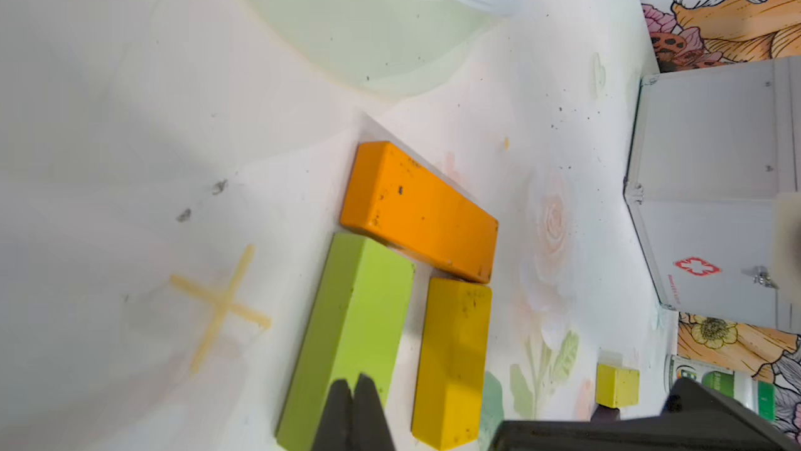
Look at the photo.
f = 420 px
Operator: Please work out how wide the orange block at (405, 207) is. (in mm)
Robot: 29 millimetres.
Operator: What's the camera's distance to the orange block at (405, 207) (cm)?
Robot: 14.6 centimetres.
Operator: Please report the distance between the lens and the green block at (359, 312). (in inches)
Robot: 5.1 inches.
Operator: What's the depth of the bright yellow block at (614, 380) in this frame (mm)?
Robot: 343 millimetres.
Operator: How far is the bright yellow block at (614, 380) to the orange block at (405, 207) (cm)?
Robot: 31.4 centimetres.
